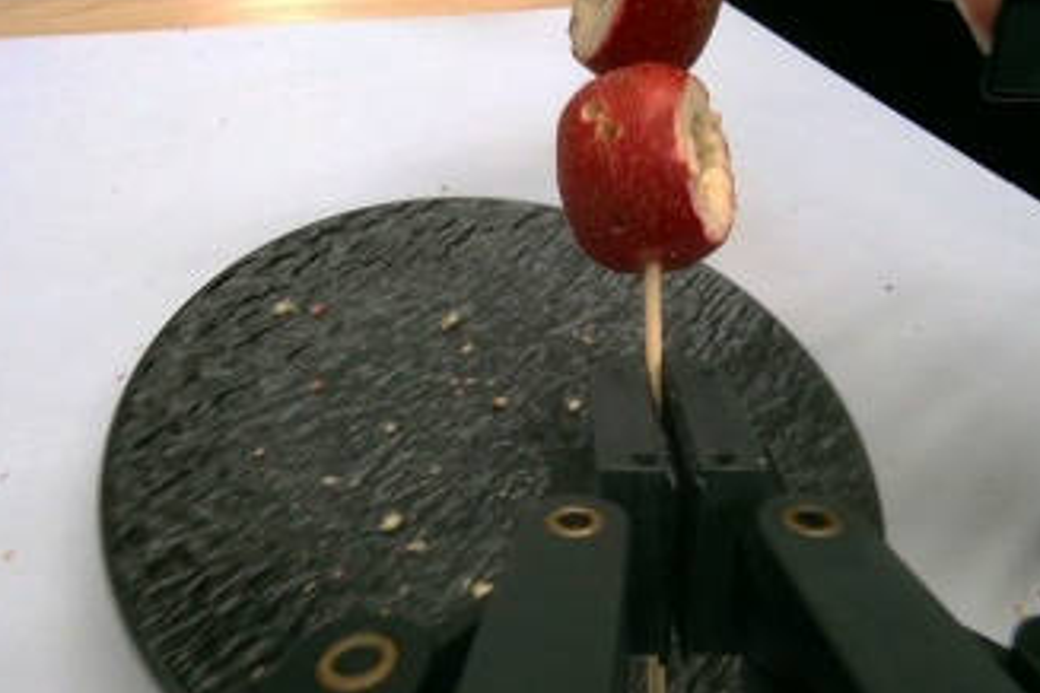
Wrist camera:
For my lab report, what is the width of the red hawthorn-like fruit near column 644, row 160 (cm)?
2.2 cm
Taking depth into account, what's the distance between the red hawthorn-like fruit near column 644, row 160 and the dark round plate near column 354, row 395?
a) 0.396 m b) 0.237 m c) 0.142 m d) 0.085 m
c) 0.142 m
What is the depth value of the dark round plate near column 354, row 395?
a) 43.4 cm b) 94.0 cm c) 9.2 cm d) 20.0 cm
d) 20.0 cm
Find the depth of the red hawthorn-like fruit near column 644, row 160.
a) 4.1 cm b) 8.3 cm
b) 8.3 cm
